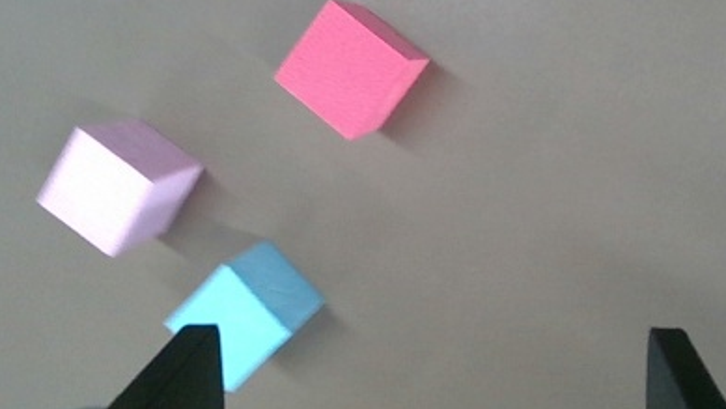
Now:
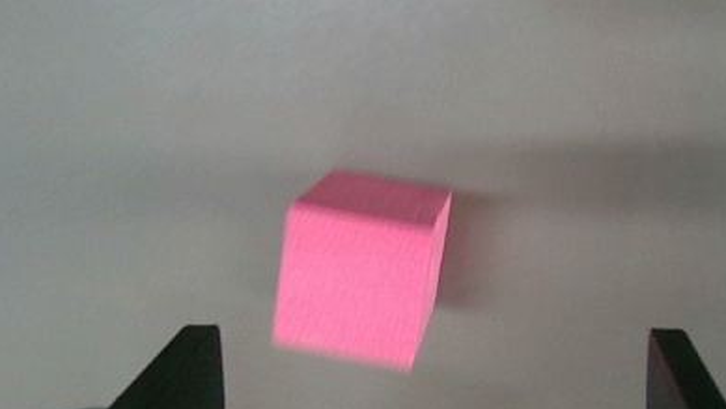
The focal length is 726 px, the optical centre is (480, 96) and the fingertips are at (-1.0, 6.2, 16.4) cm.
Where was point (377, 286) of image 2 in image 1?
[356, 78]
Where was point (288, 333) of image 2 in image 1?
[282, 76]
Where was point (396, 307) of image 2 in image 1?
[361, 95]
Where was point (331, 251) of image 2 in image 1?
[339, 41]
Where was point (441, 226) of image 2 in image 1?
[413, 74]
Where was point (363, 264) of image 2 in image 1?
[354, 61]
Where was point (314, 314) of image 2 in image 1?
[308, 71]
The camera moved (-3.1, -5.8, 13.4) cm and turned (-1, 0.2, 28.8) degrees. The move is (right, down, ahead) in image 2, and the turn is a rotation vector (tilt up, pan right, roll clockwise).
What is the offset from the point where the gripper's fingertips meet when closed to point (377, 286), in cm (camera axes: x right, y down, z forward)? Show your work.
Match in image 1: (356, 78)
Lens distortion: small
Without the rotation = (356, 78) rotated by (1, -0.2, -28.8) degrees = (357, 128)
Shift in y = 128 - 286 = -158 px
Pixels from centre = 128 - 96 = 32 px
Depth = (focal length × move down - pixels from centre × move ahead) / shift = (726 × (-5.8) - 32 × 13.4) / (-158) = (-4210.8 - 428.8) / (-158) = -4639.6 / (-158) = 29.4 cm
Right of the camera = (x - centre x) × depth / focal length = (377 - 480) × 29.4 / 726 = -4.2 cm
Down from the camera = (y - centre y) × depth / focal length = (286 - 96) × 29.4 / 726 = 7.7 cm
Offset = (right, down, depth) - fingertips = (-4.2, 7.7, 29.4) - (-1.0, 6.2, 16.4) = (-3.2, 1.5, 13.0) cm
Is that point where the fingertips would close? no
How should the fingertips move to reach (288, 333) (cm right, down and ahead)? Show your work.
Match in image 1: (282, 76)
Lens distortion: small
Without the rotation = (282, 76) rotated by (1, -0.2, -28.8) degrees = (291, 162)
Shift in y = 162 - 333 = -171 px
Pixels from centre = 162 - 96 = 66 px
Depth = (focal length × move down - pixels from centre × move ahead) / shift = (726 × (-5.8) - 66 × 13.4) / (-171) = (-4210.8 - 884.4) / (-171) = -5095.2 / (-171) = 29.8 cm
Right of the camera = (x - centre x) × depth / focal length = (288 - 480) × 29.8 / 726 = -7.9 cm
Down from the camera = (y - centre y) × depth / focal length = (333 - 96) × 29.8 / 726 = 9.7 cm
Offset = (right, down, depth) - fingertips = (-7.9, 9.7, 29.8) - (-1.0, 6.2, 16.4) = (-6.9, 3.5, 13.4) cm
Is that point where the fingertips would close? no
